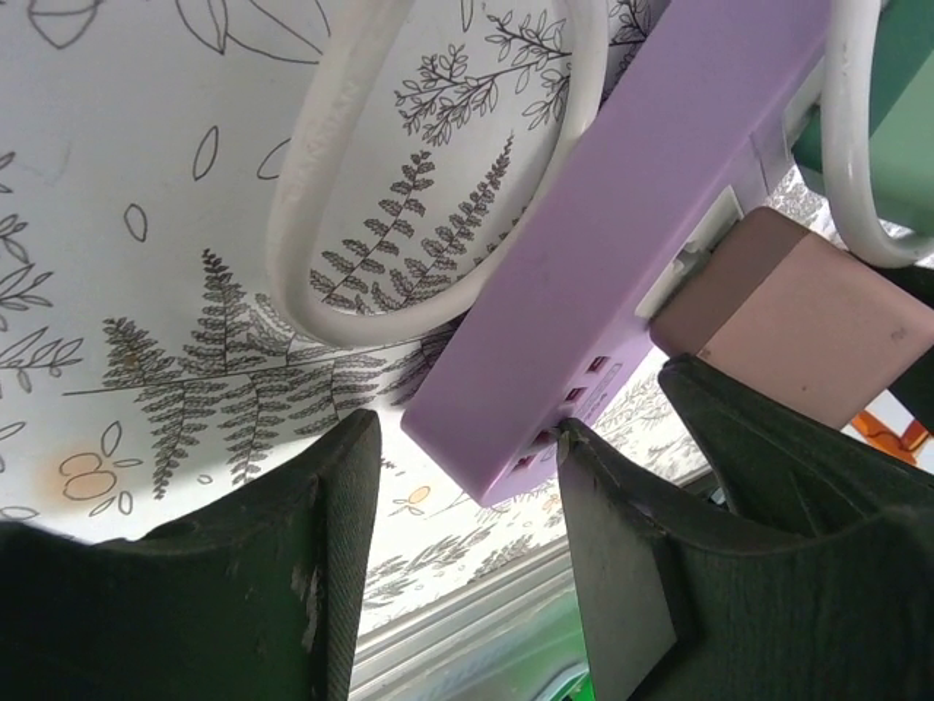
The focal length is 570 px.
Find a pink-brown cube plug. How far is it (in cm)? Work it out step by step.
Location: (796, 313)
Edge pixels: (755, 389), (847, 252)
Apparent span = sqrt((847 - 755)**2 + (389 - 252)**2) = 165 px
True span ~ 3.4 cm
Depth = focal length * true span / apparent span = 570 * 3.4 / 165 = 11.7 cm
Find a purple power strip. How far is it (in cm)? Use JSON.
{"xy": [642, 219], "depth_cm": 11.9}
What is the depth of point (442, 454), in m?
0.14
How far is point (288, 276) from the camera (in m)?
0.10
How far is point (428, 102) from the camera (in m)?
0.11
